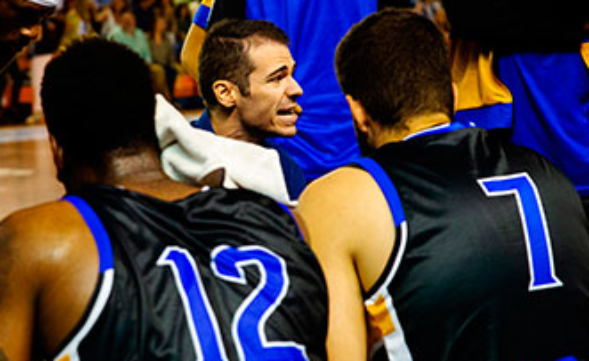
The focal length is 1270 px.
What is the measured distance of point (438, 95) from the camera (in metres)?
2.53

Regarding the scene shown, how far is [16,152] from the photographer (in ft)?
42.8

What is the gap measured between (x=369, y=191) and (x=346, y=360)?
314 mm

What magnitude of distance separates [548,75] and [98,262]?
223 cm

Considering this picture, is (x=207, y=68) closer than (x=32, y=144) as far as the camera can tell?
Yes

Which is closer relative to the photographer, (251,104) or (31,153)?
(251,104)

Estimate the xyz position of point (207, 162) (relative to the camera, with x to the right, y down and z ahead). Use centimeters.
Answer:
(-19, -4, 272)

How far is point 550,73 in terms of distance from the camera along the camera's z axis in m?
3.85

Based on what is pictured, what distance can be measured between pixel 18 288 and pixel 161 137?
2.87ft

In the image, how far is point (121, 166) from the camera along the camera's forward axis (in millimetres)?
2119

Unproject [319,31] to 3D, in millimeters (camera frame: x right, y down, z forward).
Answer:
(85, -512, 4335)

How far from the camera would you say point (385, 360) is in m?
2.41

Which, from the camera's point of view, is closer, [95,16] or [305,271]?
[305,271]

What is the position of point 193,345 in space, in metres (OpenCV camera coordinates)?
(-0.16, 0.26, 1.98)

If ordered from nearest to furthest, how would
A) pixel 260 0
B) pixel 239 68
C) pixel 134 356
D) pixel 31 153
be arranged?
1. pixel 134 356
2. pixel 239 68
3. pixel 260 0
4. pixel 31 153

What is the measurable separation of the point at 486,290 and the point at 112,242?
0.73 metres

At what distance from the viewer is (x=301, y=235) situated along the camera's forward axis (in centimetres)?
219

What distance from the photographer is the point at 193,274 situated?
202cm

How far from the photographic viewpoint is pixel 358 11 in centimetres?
434

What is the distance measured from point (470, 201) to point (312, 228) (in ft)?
0.98

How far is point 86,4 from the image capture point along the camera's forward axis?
15608mm

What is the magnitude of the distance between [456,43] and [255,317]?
2.14 metres

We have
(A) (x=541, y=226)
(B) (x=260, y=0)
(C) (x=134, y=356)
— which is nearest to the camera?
(C) (x=134, y=356)
